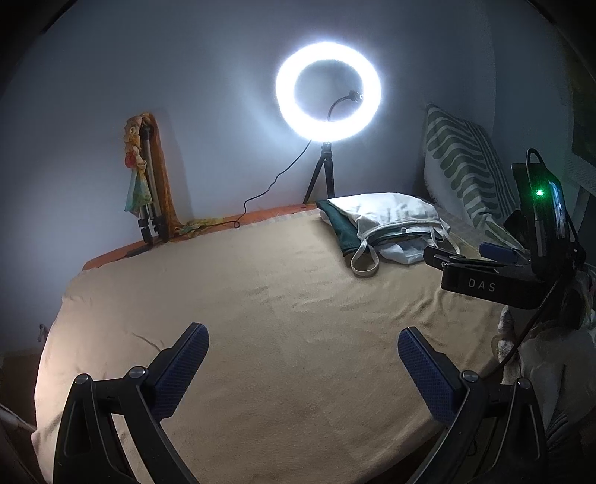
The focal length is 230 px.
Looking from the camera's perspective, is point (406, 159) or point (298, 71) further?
point (406, 159)

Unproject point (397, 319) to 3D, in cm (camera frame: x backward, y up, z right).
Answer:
(-32.0, -9.7, 14.6)

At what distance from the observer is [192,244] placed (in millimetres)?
502

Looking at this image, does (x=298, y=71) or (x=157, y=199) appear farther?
(x=157, y=199)

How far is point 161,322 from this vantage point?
0.308 m

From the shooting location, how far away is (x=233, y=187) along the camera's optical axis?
1.976 ft

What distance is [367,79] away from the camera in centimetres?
43.5

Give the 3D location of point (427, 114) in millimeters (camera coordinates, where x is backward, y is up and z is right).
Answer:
(-701, 586, 513)

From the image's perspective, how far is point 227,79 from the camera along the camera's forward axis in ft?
1.399

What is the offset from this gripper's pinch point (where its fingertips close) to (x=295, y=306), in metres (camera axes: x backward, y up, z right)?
(-0.215, -0.044, -0.010)

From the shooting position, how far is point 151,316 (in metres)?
0.317

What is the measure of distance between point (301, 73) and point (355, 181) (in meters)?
0.422

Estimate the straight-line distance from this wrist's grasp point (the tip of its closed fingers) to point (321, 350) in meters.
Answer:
0.178

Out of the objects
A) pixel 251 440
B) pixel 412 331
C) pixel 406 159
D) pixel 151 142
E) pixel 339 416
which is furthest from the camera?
pixel 406 159

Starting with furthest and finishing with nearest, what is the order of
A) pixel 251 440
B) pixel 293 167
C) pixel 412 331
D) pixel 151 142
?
pixel 293 167 → pixel 151 142 → pixel 251 440 → pixel 412 331

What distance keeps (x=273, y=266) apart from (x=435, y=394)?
385 mm

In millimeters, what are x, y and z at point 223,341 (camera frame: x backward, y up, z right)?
(-289, -119, -110)

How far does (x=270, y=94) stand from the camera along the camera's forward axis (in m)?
0.493

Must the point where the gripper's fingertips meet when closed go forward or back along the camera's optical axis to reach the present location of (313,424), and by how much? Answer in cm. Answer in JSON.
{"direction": "forward", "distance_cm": 6.8}

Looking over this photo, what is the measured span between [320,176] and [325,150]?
97mm

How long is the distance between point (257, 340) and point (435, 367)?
0.260 m

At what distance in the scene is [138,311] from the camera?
32.4 cm

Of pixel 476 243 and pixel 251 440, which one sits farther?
pixel 476 243

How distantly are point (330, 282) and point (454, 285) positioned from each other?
0.260m

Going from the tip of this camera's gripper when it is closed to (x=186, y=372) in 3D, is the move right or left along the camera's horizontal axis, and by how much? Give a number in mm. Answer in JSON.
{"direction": "left", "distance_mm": 50}

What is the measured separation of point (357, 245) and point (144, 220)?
52.3 cm

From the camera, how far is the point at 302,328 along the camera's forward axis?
1.022ft
